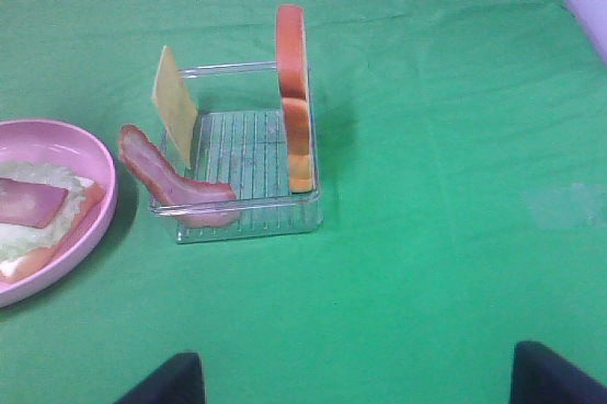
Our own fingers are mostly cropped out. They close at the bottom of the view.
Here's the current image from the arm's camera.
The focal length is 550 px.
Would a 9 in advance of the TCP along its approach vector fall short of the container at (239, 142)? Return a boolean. true
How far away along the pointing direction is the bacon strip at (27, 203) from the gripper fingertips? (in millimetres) Around 334 mm forward.
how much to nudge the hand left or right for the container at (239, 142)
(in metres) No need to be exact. Roughly 0.10 m left for the container at (239, 142).
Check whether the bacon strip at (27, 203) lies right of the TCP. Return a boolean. false
